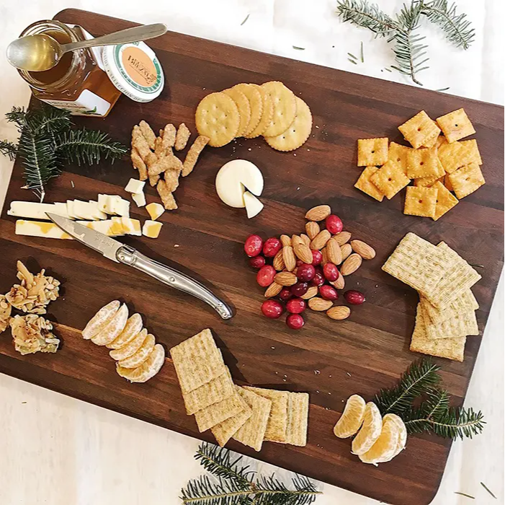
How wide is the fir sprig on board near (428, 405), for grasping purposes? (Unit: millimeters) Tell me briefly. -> The fir sprig on board near (428, 405) measures 70 mm across.
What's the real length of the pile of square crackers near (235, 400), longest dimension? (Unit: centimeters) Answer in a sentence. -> Measured end to end, the pile of square crackers near (235, 400) is approximately 16.3 cm.
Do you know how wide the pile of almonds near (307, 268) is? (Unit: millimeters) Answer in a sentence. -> From the image, the width of the pile of almonds near (307, 268) is estimated at 93 mm.
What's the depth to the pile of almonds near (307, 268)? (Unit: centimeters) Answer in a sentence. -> From the lens, the pile of almonds near (307, 268) is about 82.0 cm away.
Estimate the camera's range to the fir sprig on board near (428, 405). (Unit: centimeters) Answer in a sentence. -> The distance between the lens and the fir sprig on board near (428, 405) is 80.5 cm.
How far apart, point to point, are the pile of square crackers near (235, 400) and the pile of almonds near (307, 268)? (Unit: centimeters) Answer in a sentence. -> The actual distance between the pile of square crackers near (235, 400) and the pile of almonds near (307, 268) is close to 15.0 cm.
